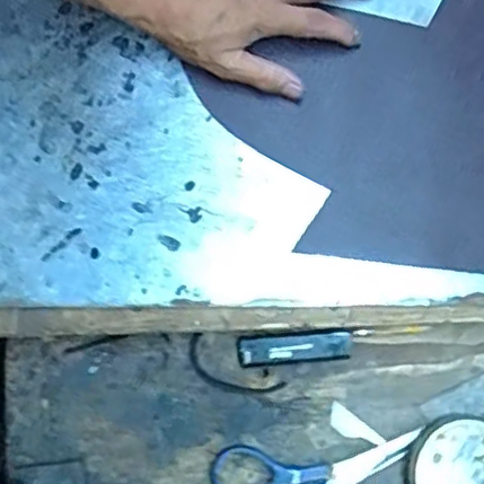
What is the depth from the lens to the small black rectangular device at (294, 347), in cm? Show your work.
Edges: (236, 353), (352, 345)
Real size across the view ≈ 8.5 cm
Size in the image = √((352 - 236)² + (353 - 345)²) = 116 px
Focal length ≈ 710 px
Distance = focal length × real size / size in the image = 710 × 8.5 / 116 = 52.0 cm
